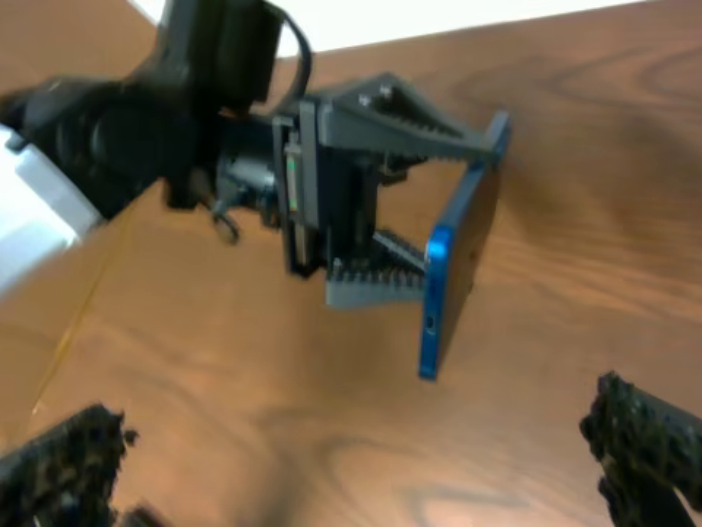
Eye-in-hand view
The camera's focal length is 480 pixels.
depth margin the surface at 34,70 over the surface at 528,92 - 238mm.
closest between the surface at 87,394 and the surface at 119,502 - The surface at 119,502.
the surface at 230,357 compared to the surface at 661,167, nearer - The surface at 661,167.
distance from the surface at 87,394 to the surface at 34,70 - 554mm.
